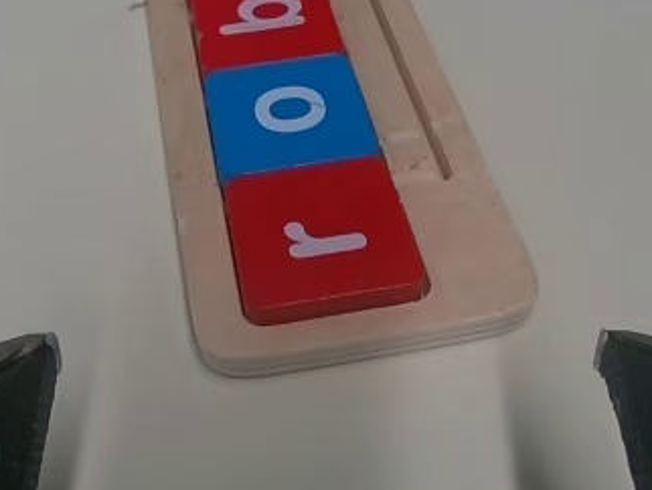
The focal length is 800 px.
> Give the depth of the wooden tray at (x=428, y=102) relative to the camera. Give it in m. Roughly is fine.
Maybe 0.17 meters.
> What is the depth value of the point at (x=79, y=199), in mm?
I'd estimate 158 millimeters.
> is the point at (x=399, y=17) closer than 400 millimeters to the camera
yes
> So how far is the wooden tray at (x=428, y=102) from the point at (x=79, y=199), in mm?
It comes to 73 millimeters.
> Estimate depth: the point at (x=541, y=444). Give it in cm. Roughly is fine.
Looks like 13 centimeters.
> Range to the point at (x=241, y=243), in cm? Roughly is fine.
I'd say 14 centimeters.
